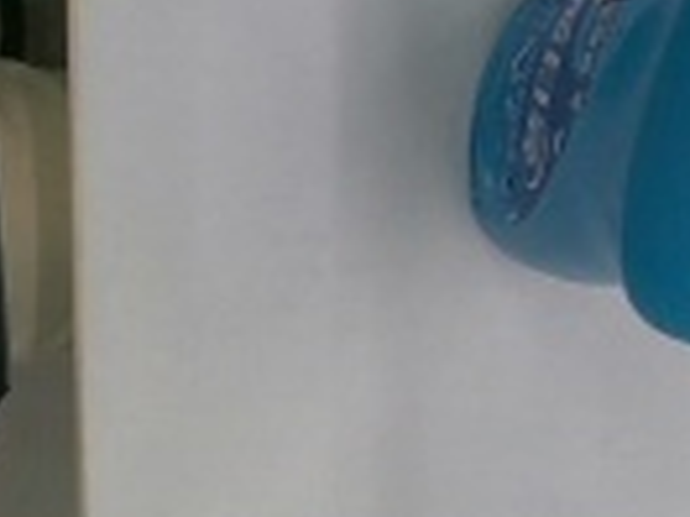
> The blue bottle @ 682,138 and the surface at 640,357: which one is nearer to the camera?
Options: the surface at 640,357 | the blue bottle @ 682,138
the blue bottle @ 682,138
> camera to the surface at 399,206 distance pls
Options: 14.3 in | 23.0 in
14.3 in
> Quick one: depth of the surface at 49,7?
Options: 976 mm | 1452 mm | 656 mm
976 mm
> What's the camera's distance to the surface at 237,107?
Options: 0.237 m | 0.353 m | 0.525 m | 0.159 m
0.353 m
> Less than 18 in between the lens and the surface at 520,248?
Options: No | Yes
Yes
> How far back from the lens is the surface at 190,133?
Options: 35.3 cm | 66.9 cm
35.3 cm
